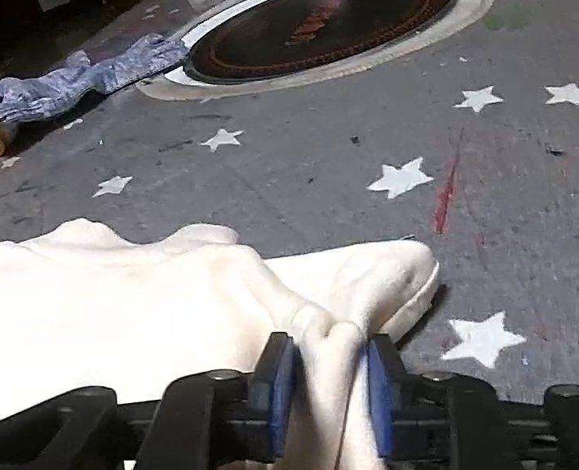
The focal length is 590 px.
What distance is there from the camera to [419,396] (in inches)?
3.95

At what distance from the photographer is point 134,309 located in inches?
7.90

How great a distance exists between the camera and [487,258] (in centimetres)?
19.9

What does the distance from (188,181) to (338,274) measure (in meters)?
0.156

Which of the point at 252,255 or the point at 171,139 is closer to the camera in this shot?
the point at 252,255

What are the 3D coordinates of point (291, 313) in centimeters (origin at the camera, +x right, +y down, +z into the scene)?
(0.1, 2.1, 16.0)

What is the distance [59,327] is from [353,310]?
115 millimetres

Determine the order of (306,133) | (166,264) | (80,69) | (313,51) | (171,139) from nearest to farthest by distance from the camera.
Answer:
(166,264), (306,133), (171,139), (313,51), (80,69)

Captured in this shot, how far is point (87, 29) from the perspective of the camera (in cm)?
398.6

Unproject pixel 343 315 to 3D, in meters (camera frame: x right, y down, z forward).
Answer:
(0.014, 0.021, 0.156)

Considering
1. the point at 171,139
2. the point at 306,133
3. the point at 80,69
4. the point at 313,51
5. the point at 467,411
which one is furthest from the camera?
the point at 80,69

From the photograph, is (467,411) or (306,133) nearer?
(467,411)

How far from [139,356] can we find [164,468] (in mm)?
105

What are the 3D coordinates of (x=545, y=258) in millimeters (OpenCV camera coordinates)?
(87, 9, 190)

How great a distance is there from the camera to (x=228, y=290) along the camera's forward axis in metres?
0.174

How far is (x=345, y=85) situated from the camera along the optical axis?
34.6cm

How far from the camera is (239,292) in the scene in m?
0.172

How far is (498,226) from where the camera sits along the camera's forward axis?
0.210m

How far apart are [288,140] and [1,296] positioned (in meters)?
0.164

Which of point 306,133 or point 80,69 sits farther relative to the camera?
point 80,69

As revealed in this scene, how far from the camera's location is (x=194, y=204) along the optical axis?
286 mm

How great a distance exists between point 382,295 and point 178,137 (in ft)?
0.745

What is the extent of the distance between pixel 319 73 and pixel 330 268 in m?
0.232
